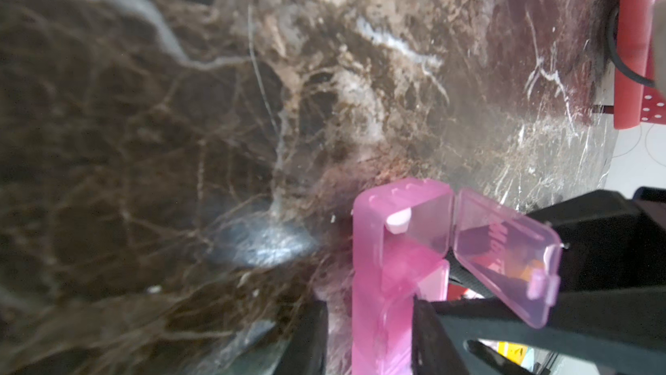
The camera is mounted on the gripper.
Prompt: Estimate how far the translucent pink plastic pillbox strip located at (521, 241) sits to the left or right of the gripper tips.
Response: Maybe 1.9 inches right.

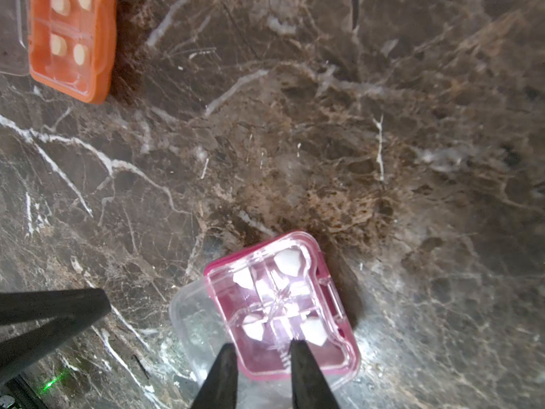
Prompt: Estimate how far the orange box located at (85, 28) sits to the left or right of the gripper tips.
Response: Maybe 4.4 inches left.

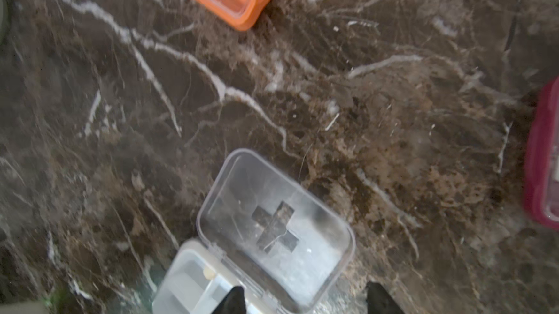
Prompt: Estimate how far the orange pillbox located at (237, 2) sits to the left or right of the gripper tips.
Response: Maybe 1.7 inches left.

